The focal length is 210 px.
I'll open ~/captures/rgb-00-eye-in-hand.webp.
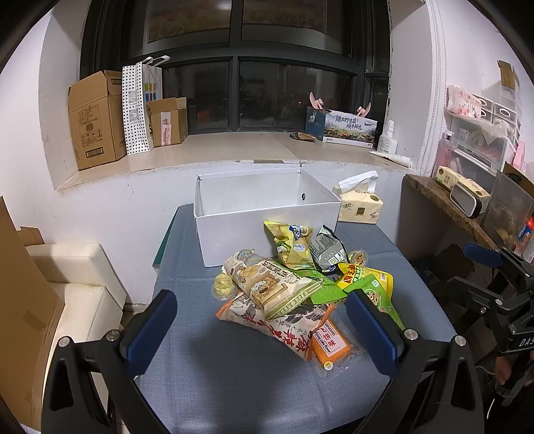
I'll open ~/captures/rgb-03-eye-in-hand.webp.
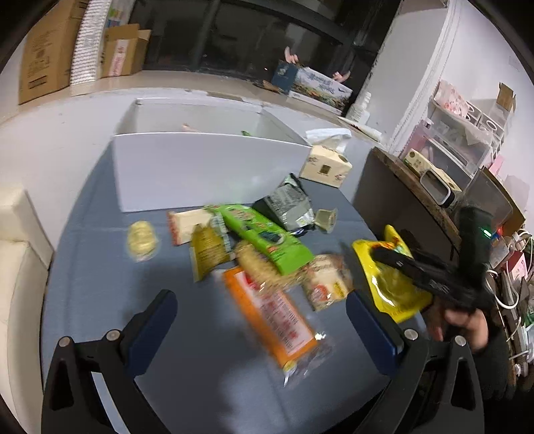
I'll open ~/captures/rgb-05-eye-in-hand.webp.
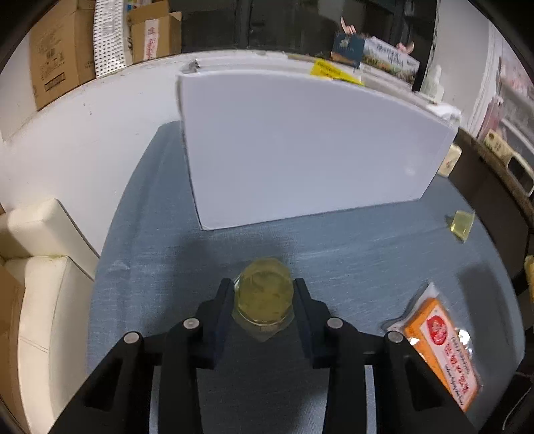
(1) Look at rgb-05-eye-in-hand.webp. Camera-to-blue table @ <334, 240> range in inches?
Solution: Around 6.5 in
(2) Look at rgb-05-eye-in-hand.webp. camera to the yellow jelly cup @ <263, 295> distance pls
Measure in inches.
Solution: Around 4.3 in
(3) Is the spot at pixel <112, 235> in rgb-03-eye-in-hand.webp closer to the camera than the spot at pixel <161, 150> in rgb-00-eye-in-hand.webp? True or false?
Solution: True
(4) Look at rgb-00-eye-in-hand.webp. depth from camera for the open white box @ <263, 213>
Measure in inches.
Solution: Around 14.0 in
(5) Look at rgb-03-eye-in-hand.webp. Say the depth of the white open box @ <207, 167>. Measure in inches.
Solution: Around 9.9 in
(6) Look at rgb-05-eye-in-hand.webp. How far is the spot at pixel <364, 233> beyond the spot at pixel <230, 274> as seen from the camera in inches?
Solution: Around 1.3 in
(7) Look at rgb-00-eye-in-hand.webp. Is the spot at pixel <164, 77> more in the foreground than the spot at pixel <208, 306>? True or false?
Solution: False
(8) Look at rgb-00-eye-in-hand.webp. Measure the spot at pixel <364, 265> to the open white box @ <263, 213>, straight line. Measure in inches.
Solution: Around 9.5 in
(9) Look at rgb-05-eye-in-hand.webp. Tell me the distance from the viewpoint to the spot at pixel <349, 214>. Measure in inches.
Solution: Around 7.4 in
